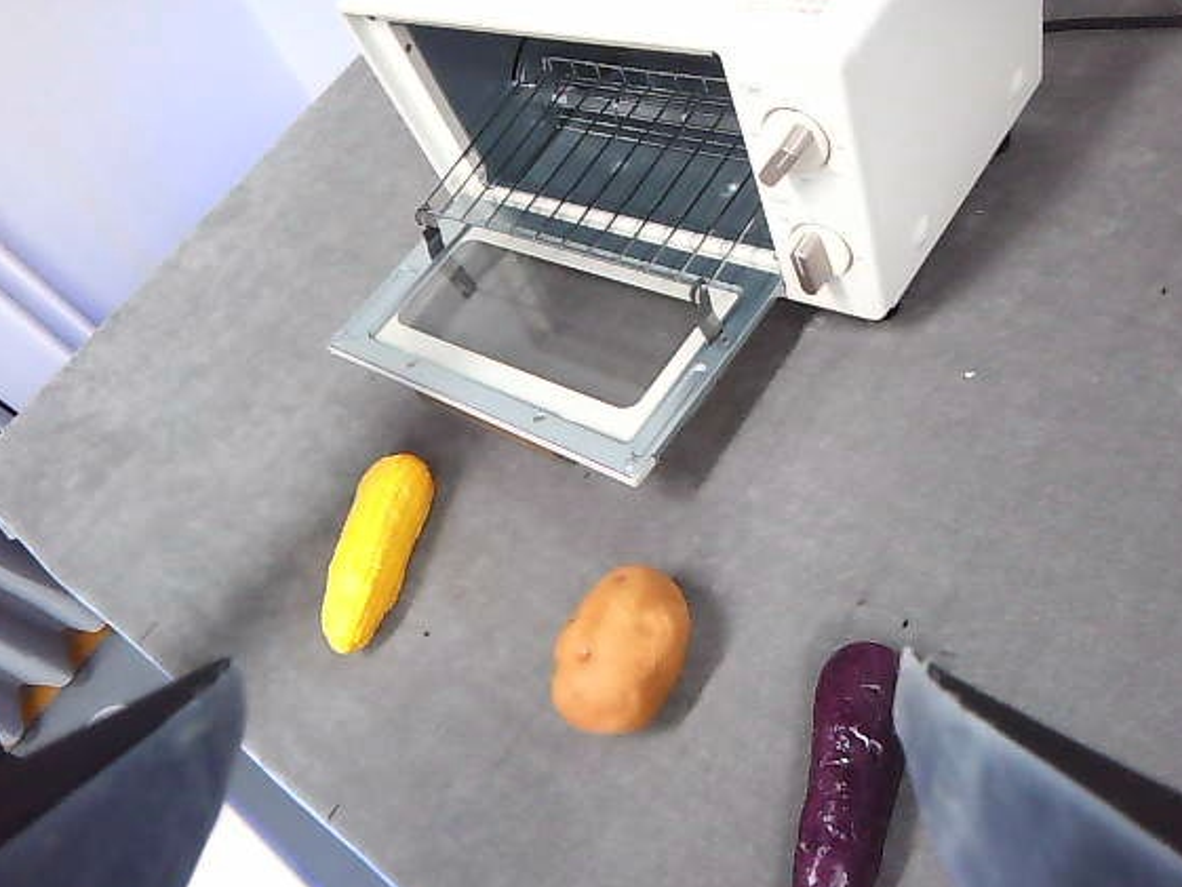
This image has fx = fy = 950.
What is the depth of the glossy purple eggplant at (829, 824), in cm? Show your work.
Actual size ~ 3.7 cm
Endpoints: (799, 820), (887, 834)
Size in the image = sqrt((887 - 799)**2 + (834 - 820)**2) = 89 px
Depth = focal length * actual size / size in the image = 950 * 3.7 / 89 = 39.5 cm
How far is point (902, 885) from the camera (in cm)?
42.1
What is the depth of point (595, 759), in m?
0.502
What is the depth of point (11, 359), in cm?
144.3
